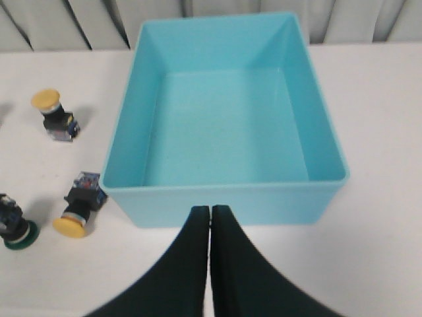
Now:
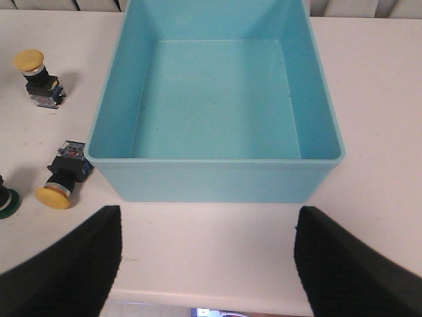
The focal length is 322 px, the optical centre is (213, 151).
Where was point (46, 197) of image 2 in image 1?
[63, 226]
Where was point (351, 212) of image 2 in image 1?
[361, 232]
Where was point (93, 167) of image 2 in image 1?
[107, 196]
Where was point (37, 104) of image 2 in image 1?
[54, 139]
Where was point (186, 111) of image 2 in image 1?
[194, 139]
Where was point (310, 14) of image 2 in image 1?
[310, 42]
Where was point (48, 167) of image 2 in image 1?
[65, 198]
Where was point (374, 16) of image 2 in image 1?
[372, 40]
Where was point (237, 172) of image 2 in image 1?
[246, 195]
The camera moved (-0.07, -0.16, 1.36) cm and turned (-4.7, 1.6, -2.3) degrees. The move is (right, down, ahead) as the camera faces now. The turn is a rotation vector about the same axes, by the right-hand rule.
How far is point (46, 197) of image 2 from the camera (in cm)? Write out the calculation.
Same point in image 1: (63, 226)
Lens distortion: small
Corrected for the turn = (63, 226) rotated by (4.7, -1.6, 2.3) degrees = (52, 193)
Shift in x = 52 - 46 = 6 px, too small to triangulate
Depth by eye: about 35.7 cm
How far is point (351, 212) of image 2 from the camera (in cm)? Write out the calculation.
Same point in image 1: (361, 232)
Lens distortion: small
Corrected for the turn = (361, 232) rotated by (4.7, -1.6, 2.3) degrees = (345, 209)
Shift in x = 345 - 351 = -6 px, too small to triangulate
Depth by eye: about 36.8 cm
